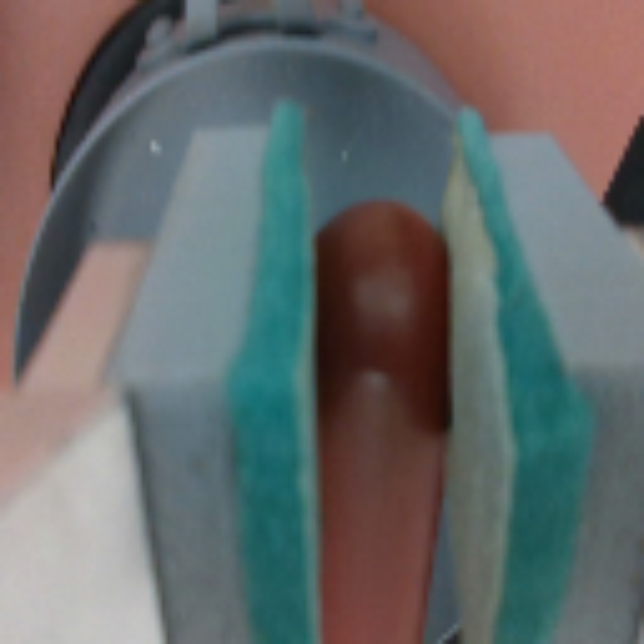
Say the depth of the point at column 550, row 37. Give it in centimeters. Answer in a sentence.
The camera sees the point at column 550, row 37 at a depth of 16.1 centimeters.
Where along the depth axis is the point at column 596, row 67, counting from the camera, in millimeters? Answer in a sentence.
From where the picture was taken, the point at column 596, row 67 is about 164 millimeters away.
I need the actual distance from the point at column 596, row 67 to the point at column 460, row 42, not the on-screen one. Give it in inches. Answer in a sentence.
Taking depth into account, the point at column 596, row 67 and the point at column 460, row 42 are 1.4 inches apart.
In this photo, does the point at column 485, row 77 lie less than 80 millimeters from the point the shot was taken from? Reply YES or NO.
NO
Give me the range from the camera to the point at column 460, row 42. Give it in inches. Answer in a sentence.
The camera is separated from the point at column 460, row 42 by 6.4 inches.
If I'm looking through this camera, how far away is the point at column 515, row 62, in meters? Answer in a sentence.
The point at column 515, row 62 has a depth from the camera of 0.163 meters.
